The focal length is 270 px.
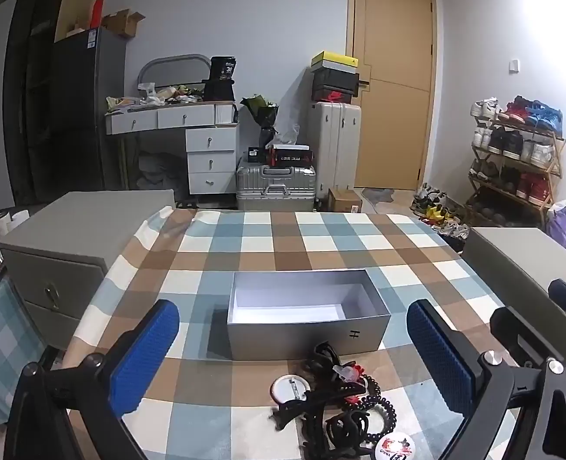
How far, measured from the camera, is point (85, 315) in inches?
11.55

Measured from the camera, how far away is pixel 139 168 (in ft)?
5.845

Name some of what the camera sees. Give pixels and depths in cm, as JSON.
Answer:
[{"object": "white round badge", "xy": [287, 391], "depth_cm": 25.0}, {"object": "grey open box", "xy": [307, 332], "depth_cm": 27.1}, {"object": "counter", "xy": [248, 243], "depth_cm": 54.2}]

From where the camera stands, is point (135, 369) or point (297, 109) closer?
point (135, 369)

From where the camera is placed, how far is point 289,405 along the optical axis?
0.728ft

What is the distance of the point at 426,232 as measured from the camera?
2.010 feet

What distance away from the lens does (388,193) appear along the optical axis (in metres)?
2.278

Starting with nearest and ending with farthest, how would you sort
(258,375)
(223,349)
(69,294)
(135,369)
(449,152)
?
(135,369) → (258,375) → (223,349) → (69,294) → (449,152)

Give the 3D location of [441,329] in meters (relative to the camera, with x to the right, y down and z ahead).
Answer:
(0.056, 0.036, 0.078)

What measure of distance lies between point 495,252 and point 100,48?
2.342m

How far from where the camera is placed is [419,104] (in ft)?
6.730

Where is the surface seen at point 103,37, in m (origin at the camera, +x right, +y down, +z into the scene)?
(-1.306, -1.366, 1.207)

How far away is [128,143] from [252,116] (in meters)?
1.052

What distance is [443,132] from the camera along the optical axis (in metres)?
2.042

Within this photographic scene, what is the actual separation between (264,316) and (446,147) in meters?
2.418

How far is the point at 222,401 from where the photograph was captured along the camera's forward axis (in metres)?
0.235

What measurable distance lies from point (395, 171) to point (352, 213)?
192.1 cm

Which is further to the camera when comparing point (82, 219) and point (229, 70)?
point (229, 70)
